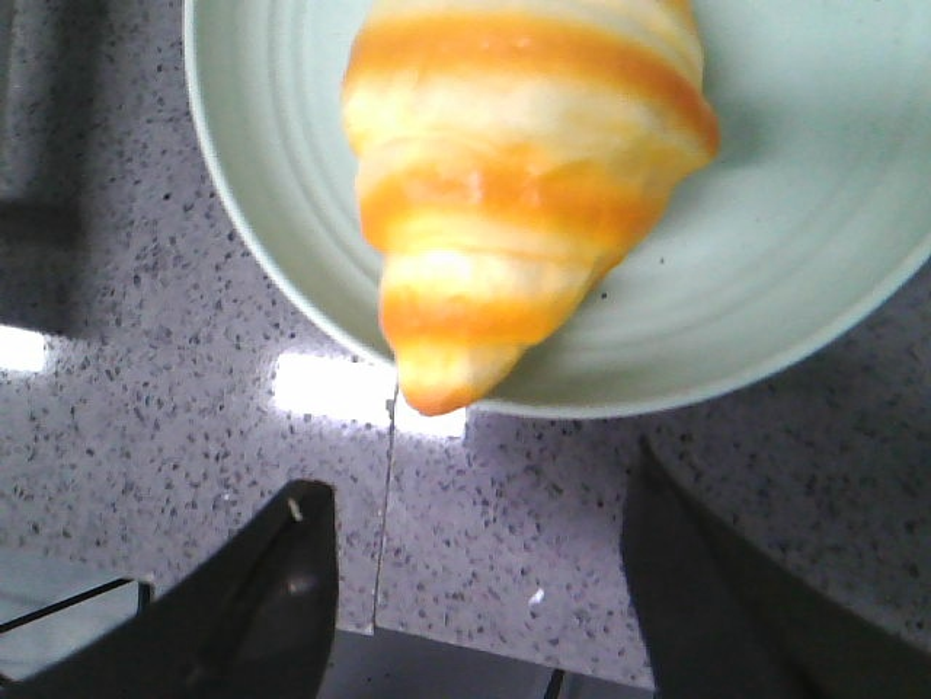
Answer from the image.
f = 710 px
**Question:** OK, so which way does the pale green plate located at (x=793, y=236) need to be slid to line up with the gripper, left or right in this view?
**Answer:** left

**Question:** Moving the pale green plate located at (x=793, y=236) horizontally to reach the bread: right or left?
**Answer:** left

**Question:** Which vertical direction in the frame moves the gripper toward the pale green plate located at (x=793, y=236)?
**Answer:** up

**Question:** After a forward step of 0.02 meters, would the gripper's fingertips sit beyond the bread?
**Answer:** no

